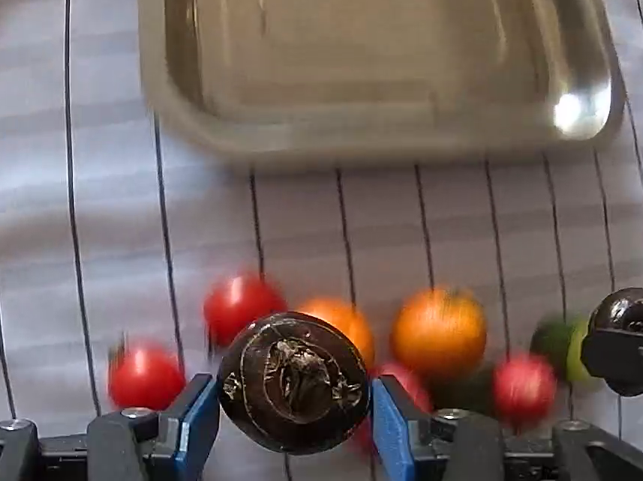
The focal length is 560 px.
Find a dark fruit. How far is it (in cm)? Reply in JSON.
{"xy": [292, 383], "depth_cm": 14.0}
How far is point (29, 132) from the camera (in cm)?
23.4
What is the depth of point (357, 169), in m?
0.267
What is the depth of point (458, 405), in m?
0.239
